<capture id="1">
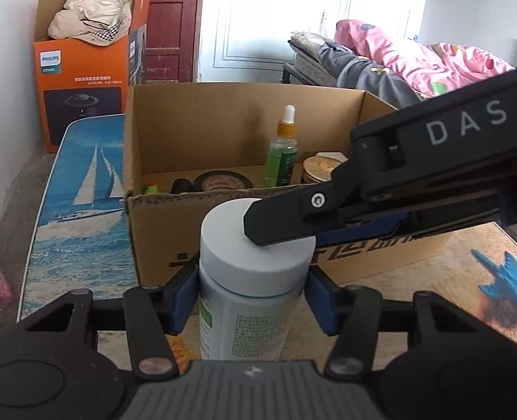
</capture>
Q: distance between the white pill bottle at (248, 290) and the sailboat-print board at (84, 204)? The distance separating the white pill bottle at (248, 290) and the sailboat-print board at (84, 204) is roughly 27.8 centimetres.
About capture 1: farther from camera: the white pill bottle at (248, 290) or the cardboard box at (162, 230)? Given the white pill bottle at (248, 290) and the cardboard box at (162, 230), the farther one from the lens is the cardboard box.
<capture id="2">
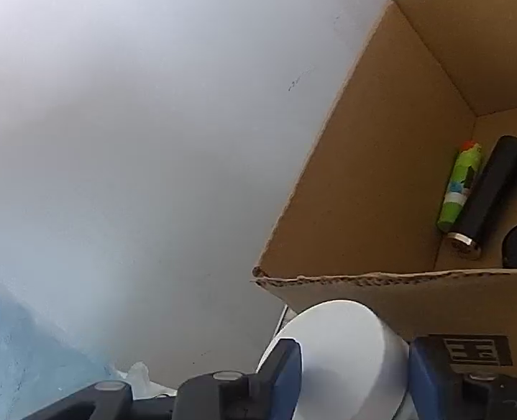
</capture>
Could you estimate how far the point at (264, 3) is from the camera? The camera is separated from the point at (264, 3) by 108.9 centimetres.
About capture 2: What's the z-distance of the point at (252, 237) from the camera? In camera coordinates, the point at (252, 237) has a depth of 104.3 centimetres.
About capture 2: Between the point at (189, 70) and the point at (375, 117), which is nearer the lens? When the point at (375, 117) and the point at (189, 70) are compared by distance to the camera, the closer is the point at (375, 117).
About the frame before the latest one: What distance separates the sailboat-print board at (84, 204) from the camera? The estimated depth of the sailboat-print board at (84, 204) from the camera is 31.9 centimetres.
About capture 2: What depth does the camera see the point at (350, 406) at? Measured from the camera, the point at (350, 406) is 12.5 centimetres away.
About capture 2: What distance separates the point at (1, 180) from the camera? The camera is separated from the point at (1, 180) by 76.0 centimetres.
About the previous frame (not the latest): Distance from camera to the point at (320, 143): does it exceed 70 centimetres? No.
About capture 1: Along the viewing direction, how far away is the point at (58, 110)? Relative to the camera, the point at (58, 110) sits at a depth of 115.6 centimetres.
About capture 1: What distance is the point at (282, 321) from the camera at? The camera depth at the point at (282, 321) is 13.1 centimetres.
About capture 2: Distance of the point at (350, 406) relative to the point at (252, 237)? The direct distance between the point at (252, 237) and the point at (350, 406) works out to 91.8 centimetres.
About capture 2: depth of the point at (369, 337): Measured from the camera, the point at (369, 337) is 13.4 centimetres away.
